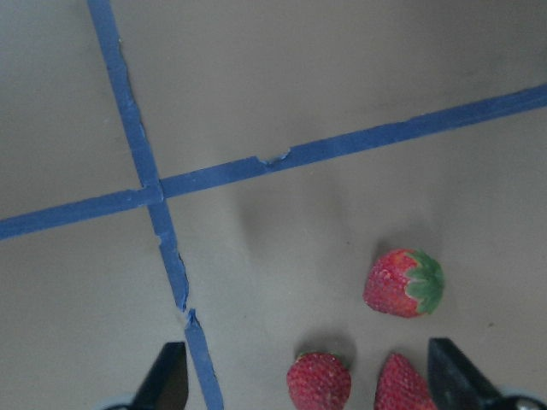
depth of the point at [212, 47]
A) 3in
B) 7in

B

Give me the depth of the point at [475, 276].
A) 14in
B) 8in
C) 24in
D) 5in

B

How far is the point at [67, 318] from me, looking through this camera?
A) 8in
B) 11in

A

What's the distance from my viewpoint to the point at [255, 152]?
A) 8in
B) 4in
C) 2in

A

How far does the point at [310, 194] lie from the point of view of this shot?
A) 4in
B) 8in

B

